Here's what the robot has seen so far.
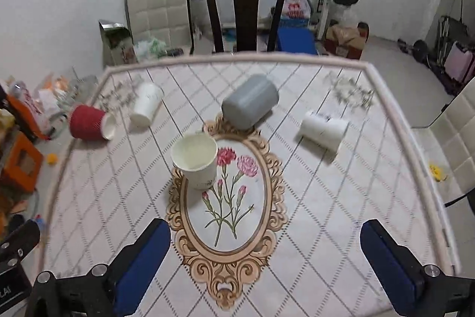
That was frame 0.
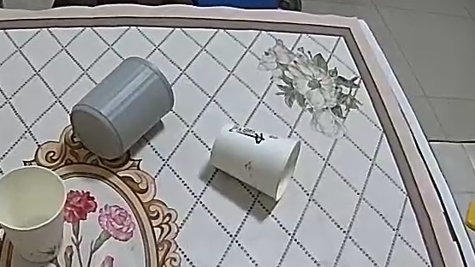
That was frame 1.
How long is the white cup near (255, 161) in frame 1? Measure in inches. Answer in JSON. {"value_in": 3.7}
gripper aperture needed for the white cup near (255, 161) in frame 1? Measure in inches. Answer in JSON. {"value_in": 2.3}
